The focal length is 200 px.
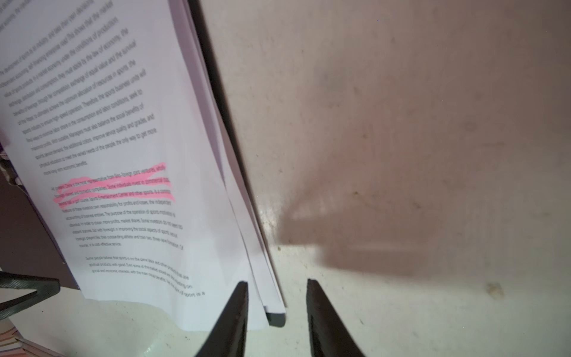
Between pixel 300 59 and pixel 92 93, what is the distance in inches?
4.95

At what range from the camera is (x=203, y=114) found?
95mm

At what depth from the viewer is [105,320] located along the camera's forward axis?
23.6 cm

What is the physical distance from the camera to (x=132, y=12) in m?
0.093

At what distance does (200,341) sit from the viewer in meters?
0.174

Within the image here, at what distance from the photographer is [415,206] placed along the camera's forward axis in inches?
3.15

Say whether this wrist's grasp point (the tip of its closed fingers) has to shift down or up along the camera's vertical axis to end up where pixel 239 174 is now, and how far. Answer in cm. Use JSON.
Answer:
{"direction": "up", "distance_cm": 5.2}

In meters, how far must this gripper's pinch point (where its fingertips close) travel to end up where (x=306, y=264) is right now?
0.023

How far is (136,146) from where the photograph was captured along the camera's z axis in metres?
0.119

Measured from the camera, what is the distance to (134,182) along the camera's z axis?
131mm

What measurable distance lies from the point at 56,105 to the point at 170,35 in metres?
0.110

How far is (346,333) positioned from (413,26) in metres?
0.093

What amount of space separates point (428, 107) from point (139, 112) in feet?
0.438

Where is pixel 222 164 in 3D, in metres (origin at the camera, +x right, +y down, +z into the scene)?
(-0.027, -0.006, 0.101)

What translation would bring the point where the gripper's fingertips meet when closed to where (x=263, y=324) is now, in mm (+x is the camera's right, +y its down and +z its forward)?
(-8, 43, 41)

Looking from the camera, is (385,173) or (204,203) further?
(204,203)

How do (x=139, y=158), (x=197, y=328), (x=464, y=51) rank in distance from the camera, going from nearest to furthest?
1. (x=464, y=51)
2. (x=139, y=158)
3. (x=197, y=328)

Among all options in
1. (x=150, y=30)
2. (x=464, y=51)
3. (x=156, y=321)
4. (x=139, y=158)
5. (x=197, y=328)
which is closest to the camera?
(x=464, y=51)

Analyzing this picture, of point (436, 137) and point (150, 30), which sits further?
point (150, 30)

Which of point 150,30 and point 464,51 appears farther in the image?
point 150,30

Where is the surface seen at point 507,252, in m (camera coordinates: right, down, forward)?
(0.085, 0.026, 0.074)

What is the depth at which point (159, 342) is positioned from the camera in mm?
205

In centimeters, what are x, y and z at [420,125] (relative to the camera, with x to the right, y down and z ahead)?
(5.1, -1.7, 7.1)

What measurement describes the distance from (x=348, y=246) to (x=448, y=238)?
0.038m

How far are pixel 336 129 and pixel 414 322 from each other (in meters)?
0.095

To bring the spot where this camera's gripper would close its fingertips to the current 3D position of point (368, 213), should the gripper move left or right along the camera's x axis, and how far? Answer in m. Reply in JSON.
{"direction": "right", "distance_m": 0.041}

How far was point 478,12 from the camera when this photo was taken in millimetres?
57
